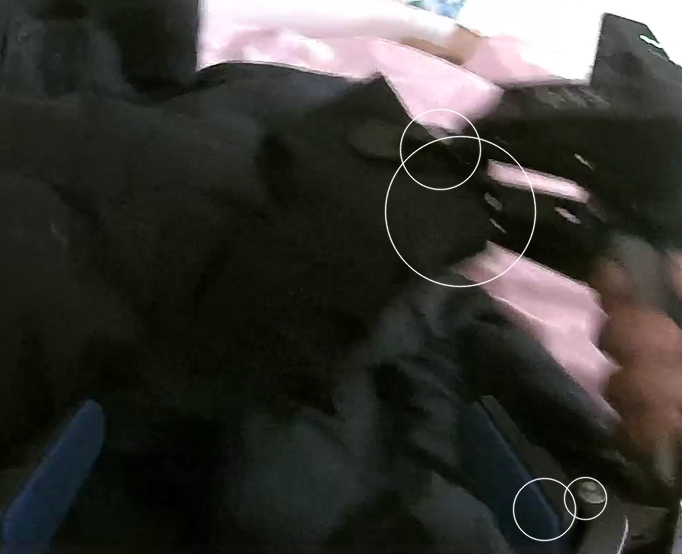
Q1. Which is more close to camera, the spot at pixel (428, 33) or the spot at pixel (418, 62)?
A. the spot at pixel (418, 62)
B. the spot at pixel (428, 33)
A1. A

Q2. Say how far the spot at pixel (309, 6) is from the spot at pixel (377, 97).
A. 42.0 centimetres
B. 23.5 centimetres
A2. A

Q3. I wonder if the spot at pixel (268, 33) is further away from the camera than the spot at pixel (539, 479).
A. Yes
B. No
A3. A

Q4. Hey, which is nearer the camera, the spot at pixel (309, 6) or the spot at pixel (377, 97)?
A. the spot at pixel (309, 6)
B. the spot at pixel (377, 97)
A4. B

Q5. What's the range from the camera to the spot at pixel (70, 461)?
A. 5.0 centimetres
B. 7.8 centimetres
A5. B

